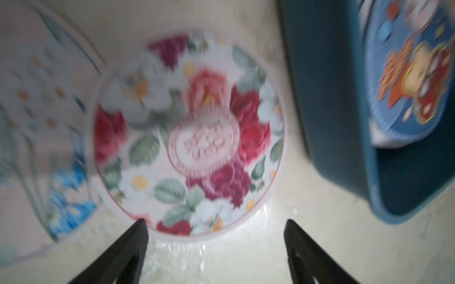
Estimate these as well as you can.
Tell me the distance from the camera to the rose-printed coaster at pixel (187, 124). Give it in millimetres.
Answer: Around 130 mm.
Quick one: is the rose-printed coaster at pixel (187, 124) under 200 mm wide?
Answer: Yes
